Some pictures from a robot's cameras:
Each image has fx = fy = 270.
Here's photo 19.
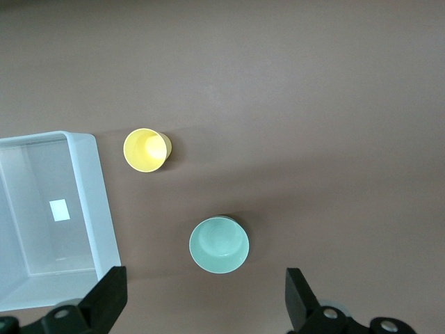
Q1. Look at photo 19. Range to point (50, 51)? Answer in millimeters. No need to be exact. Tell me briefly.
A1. Point (50, 51) is at a depth of 523mm.

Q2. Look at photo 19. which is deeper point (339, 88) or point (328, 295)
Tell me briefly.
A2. Of point (339, 88) and point (328, 295), the one farther from the camera is point (328, 295).

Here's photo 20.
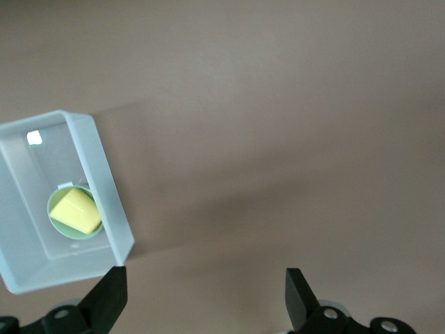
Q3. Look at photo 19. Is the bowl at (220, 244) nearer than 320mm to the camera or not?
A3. no

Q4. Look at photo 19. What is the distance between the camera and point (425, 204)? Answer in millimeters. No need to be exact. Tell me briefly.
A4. Relative to the camera, point (425, 204) sits at a depth of 547mm.

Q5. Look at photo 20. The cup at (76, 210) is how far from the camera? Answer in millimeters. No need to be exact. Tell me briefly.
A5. The cup at (76, 210) is at a depth of 529mm.

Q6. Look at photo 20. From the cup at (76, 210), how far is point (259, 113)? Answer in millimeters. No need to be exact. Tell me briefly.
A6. Point (259, 113) lies at a distance from the cup at (76, 210) of about 413mm.

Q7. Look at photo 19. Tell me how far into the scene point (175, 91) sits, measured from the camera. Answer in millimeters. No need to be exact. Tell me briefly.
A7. Relative to the camera, point (175, 91) sits at a depth of 527mm.

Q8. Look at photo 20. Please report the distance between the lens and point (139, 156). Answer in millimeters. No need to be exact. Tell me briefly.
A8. The distance from the camera to point (139, 156) is 574mm.

